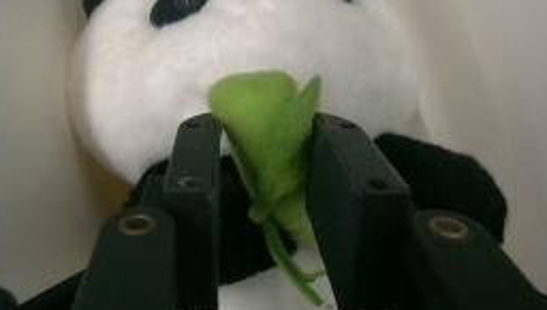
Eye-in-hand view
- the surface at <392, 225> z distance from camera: 3 inches
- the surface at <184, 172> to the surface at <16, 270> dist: 3 inches
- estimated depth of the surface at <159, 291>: 2 inches
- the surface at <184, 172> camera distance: 3 inches
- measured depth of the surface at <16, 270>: 5 inches
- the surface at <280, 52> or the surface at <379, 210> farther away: the surface at <280, 52>
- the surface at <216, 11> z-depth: 6 inches
